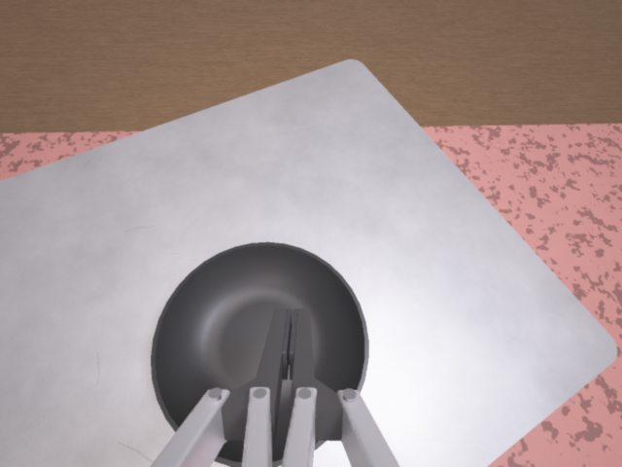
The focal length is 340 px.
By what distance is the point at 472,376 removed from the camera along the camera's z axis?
0.26m

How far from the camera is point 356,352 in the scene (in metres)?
0.25

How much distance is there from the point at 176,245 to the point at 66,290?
92 millimetres

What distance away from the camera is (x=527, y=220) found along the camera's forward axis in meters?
0.33

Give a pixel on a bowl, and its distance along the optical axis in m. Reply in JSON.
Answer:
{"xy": [235, 325], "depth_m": 0.269}

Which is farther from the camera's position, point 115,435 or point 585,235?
point 585,235

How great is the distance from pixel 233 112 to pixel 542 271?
34.7 cm

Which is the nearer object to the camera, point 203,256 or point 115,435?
point 115,435

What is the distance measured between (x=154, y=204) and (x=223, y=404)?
0.25 metres

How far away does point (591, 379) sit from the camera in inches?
10.52

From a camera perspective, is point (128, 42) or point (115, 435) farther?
point (128, 42)

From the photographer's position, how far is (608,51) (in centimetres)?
187.9

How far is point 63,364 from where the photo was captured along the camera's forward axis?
25.4cm

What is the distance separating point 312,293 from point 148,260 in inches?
5.73

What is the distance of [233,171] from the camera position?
1.112ft

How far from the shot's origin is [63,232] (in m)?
0.30

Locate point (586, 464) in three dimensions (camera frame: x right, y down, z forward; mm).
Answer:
(197, 165, 242)

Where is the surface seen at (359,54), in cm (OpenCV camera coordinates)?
(25.0, -92.8, 176.2)
